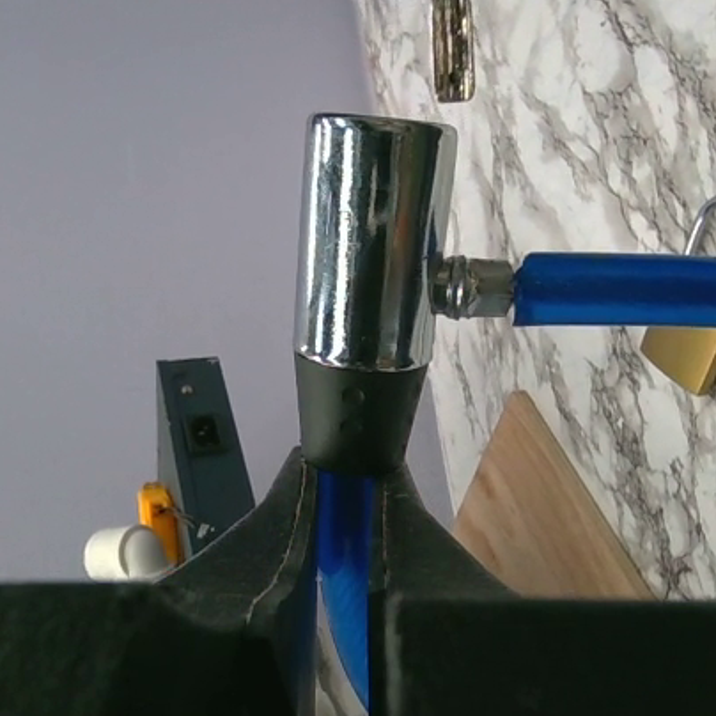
The chrome cylinder has a width of 2.3 centimetres.
In this photo, of the brass padlock and the chrome cylinder, the more distant one is the brass padlock.
The image puts the wooden board at a depth of 61.2 centimetres.
The physical length of the chrome cylinder comes to roughly 3.8 centimetres.
In the real scene, the wooden board near x=530, y=521 and the chrome cylinder near x=376, y=172 are separated by 54.8 centimetres, point to point.
